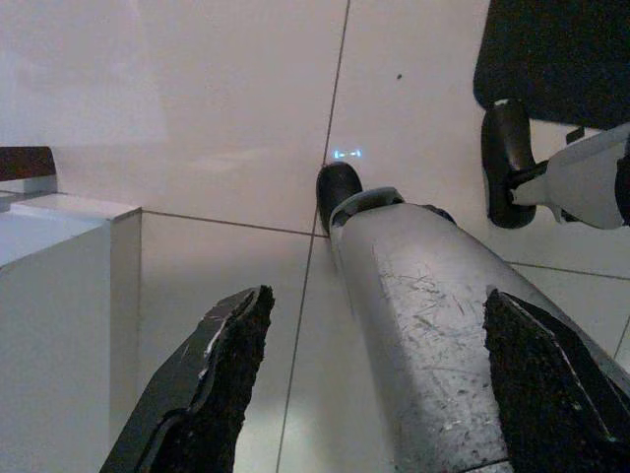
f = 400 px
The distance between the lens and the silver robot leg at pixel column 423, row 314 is 5.1in.
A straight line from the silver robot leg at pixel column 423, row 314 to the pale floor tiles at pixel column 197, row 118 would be 21.7in long.
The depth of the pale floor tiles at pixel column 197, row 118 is 23.4in.
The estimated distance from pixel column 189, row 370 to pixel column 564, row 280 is 29.0in.
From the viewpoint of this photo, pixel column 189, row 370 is 3.0in away.
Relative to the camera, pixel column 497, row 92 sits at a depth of 23.3in.
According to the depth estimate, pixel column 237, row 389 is 3.5in from the camera.
